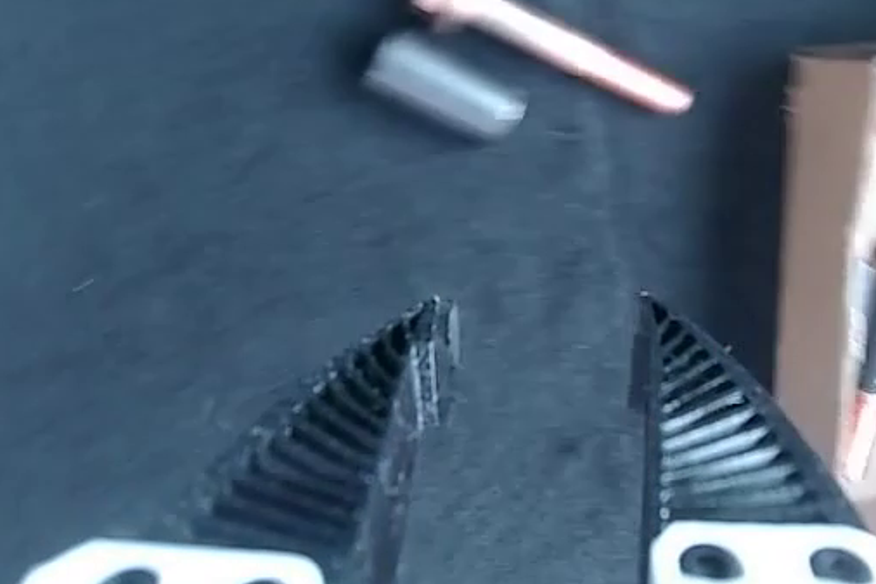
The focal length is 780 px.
the dark sleeve - width - 2 cm.
the dark sleeve tip-to-tip length - 4 cm.
